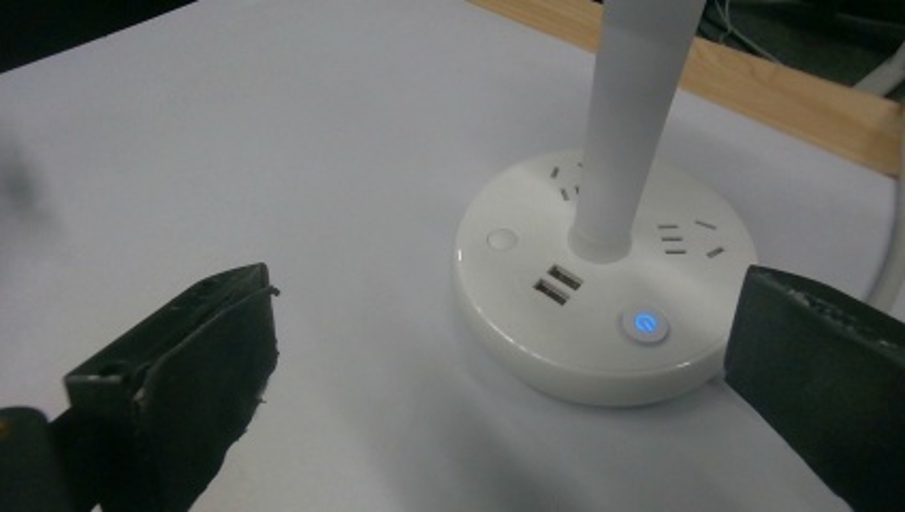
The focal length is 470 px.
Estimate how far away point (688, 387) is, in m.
0.156
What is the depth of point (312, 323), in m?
0.210
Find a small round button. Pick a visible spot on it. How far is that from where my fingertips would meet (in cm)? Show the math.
Where the fingertips would meet: pixel (488, 282), depth ≈ 11.2 cm
Small round button: pixel (643, 318), depth ≈ 16.0 cm
Forward = object depth - fingertip depth = 16.0 - 11.2 = 4.8 cm
Right of the fingertips ≈ 5.7 cm
Down from the fingertips ≈ 1.5 cm
Straight-line distance = √(forward² + right² + down²) = √(4.8² + 5.7² + 1.5²) = 7.6 cm
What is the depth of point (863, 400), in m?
0.063
